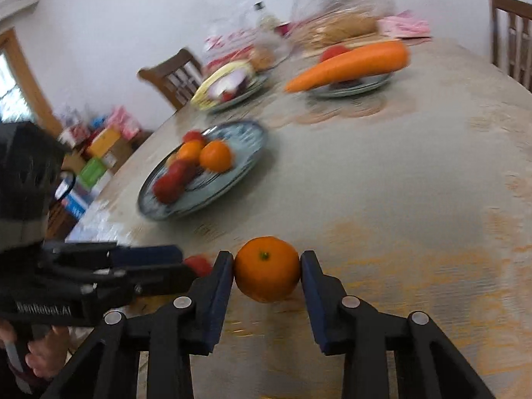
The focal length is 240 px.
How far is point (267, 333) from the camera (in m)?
0.118
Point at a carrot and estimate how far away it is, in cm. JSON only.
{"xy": [386, 57], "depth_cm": 23.8}
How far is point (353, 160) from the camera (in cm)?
19.5
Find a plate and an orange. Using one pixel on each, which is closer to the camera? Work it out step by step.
Plate: pixel (375, 81), depth: about 27.0 cm
Orange: pixel (266, 265), depth: about 10.7 cm
Compare the depths: 10.7 < 27.0
Closer to the camera: orange
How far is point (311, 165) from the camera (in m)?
0.211
